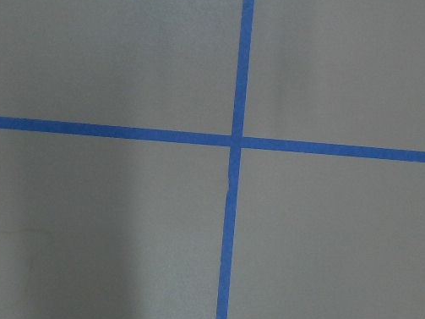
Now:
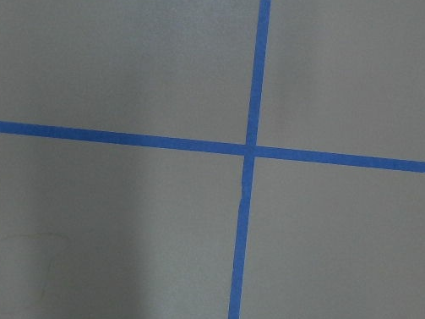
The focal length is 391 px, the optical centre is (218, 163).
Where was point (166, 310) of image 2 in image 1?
[153, 305]
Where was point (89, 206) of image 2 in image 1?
[72, 200]
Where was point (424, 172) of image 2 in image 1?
[415, 161]
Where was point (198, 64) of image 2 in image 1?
[182, 53]
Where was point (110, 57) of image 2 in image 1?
[90, 47]
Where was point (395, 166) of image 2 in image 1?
[384, 155]
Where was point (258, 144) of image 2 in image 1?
[244, 135]
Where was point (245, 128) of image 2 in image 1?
[231, 118]
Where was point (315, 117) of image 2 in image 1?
[303, 106]
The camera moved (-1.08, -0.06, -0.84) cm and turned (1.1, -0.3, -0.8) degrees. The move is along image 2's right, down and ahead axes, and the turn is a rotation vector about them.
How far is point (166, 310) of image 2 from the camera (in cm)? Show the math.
Same point in image 1: (153, 305)
Lens distortion: small
With the camera's turn undone = (153, 305) rotated by (-1.1, 0.3, 0.8) degrees = (153, 313)
Shift in x = 153 - 166 = -13 px
Pixels from centre = 153 - 218 = -65 px
Depth = (focal length · move right - pixels from centre · move ahead) / shift = (391 · (-1.08) - (-65) · (-0.84)) / (-13) = (-422.28 - 54.6) / (-13) = -476.88 / (-13) = 36.7 cm
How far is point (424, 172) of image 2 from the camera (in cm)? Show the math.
Same point in image 1: (415, 161)
Lens distortion: small
With the camera's turn undone = (415, 161) rotated by (-1.1, 0.3, 0.8) degrees = (418, 171)
Shift in x = 418 - 424 = -6 px, too small to triangulate
Depth ≈ 37.2 cm
